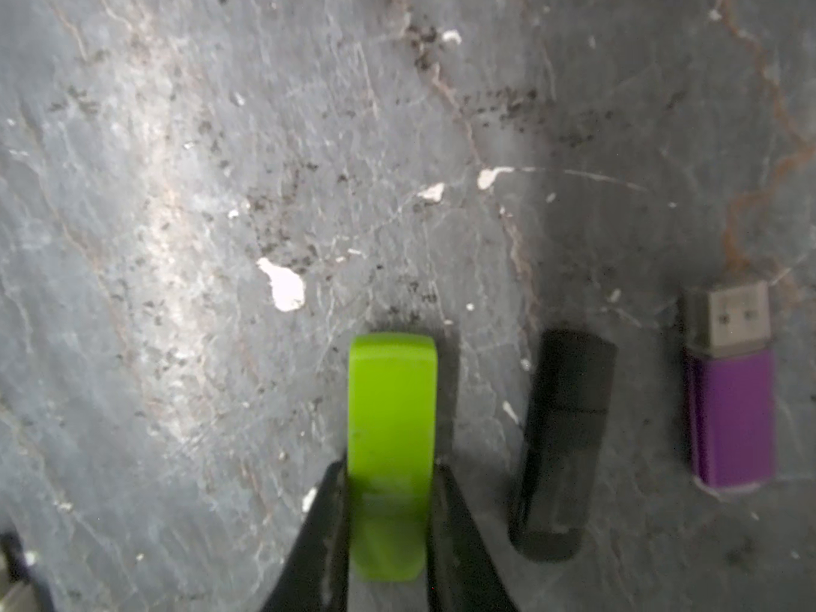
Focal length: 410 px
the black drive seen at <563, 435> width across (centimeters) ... 1.7
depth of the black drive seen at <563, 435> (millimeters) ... 91
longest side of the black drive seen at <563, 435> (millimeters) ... 54
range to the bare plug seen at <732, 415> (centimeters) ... 9.3
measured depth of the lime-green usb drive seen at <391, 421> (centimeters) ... 8.6
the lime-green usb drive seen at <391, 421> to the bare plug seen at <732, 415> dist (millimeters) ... 79
